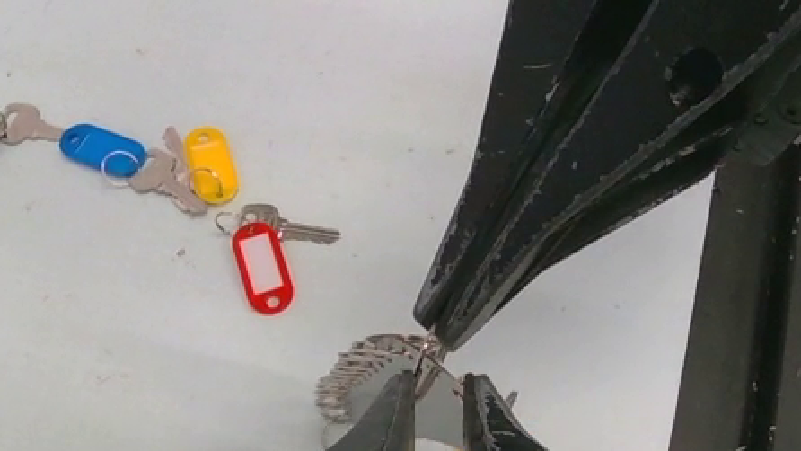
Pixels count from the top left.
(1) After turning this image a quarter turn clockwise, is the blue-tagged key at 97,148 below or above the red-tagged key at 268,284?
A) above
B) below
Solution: A)
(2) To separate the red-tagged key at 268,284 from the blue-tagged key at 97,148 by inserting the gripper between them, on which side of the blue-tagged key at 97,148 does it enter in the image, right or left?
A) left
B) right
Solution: B)
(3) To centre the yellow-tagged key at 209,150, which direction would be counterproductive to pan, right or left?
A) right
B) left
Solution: A)
